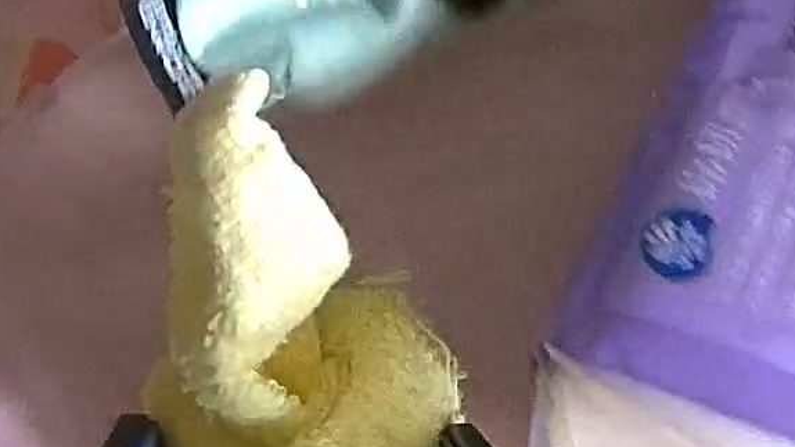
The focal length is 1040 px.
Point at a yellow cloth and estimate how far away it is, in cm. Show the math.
Pixel: (302, 397)
Edge pixels: (145, 389), (457, 380)
Size in the image = √((457 − 145)² + (389 − 380)²) = 312 px
Real size ≈ 4.0 cm
Distance = focal length × real size / size in the image = 1040 × 4.0 / 312 = 13.3 cm
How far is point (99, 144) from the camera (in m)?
0.264
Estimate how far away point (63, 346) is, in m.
0.223
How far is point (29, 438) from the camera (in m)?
0.207
